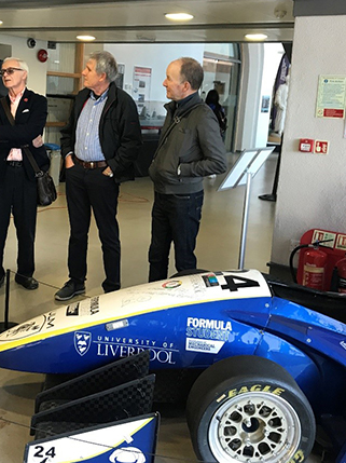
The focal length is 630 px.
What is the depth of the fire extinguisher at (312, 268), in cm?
400.4
